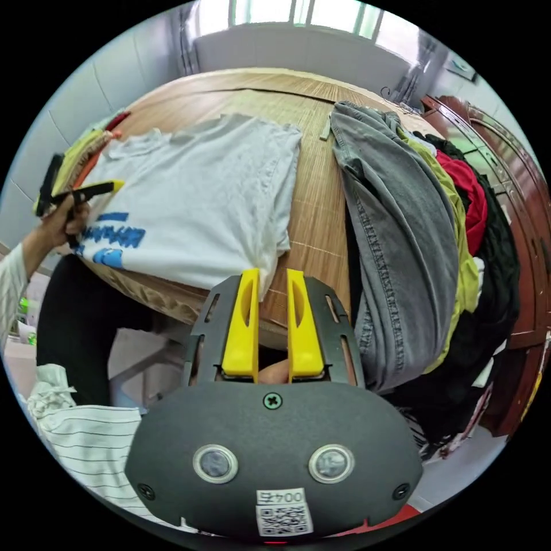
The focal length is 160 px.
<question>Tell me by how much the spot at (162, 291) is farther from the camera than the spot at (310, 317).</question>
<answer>roughly 11 cm</answer>
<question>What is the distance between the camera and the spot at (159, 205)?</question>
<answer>roughly 20 cm</answer>
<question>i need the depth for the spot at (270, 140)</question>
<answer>roughly 23 cm</answer>
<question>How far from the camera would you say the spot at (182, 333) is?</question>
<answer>roughly 62 cm</answer>
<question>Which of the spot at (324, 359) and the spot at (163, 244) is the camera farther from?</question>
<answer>the spot at (163, 244)</answer>
